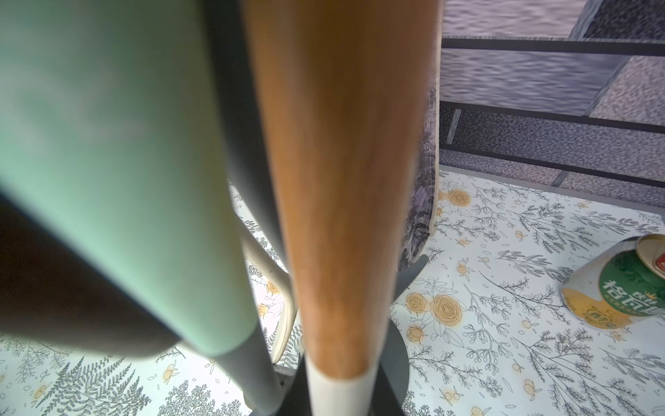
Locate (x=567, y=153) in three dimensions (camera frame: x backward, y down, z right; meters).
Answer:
(-0.417, -0.094, 0.415)

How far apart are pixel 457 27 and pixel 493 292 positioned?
14.98 inches

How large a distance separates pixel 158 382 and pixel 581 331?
1.821 ft

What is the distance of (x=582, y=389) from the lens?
0.262 m

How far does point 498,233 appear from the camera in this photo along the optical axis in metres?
0.391

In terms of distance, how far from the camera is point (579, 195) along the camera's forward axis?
427 mm

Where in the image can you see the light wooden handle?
(341, 180)

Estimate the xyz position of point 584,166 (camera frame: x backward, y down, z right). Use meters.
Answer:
(-0.419, -0.073, 0.448)

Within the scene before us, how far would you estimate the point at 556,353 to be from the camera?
284 mm

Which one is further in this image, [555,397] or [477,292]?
[477,292]

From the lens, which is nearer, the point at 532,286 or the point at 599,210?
the point at 532,286

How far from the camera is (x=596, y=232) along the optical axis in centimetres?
37.2

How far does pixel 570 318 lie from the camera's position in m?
0.305

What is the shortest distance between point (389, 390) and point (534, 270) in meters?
0.401

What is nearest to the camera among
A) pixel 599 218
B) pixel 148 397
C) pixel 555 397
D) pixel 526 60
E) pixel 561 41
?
pixel 555 397

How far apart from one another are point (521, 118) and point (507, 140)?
0.142 feet

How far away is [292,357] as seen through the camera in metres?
0.312

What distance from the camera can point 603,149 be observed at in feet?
1.275
